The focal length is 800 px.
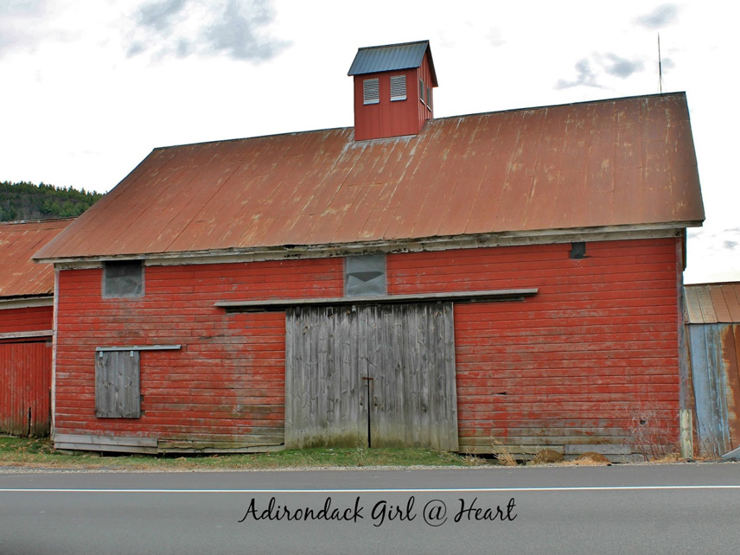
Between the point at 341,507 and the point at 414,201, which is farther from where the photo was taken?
the point at 414,201

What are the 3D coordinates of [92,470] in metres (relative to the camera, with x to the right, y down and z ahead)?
(-4.66, 3.25, 13.46)

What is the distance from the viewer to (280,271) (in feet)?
52.6

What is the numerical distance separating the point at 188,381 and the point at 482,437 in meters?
6.14

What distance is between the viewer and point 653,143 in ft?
54.3

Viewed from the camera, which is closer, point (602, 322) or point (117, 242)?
point (602, 322)

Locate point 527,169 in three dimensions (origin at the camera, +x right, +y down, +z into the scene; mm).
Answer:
(3277, -2254, 16721)

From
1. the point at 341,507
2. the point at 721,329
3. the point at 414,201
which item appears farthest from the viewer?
the point at 414,201

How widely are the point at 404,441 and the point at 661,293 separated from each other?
5.27m

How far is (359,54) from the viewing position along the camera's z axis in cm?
2179

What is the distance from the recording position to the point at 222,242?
16436mm

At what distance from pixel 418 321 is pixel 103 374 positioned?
7.01m

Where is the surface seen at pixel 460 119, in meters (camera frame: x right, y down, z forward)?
(2.23, -3.90, 19.88)

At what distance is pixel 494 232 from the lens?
1452cm

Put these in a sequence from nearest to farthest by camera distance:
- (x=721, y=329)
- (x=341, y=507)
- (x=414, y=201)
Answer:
(x=341, y=507) → (x=721, y=329) → (x=414, y=201)

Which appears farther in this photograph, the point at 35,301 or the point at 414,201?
the point at 35,301

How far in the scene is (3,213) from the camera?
62.7m

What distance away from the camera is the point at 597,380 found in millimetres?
14054

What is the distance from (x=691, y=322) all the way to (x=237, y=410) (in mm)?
8656

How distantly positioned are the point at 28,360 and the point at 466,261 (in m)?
11.0

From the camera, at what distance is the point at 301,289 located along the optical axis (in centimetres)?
1583

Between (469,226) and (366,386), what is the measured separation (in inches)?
141

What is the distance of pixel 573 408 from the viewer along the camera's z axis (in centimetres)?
1414
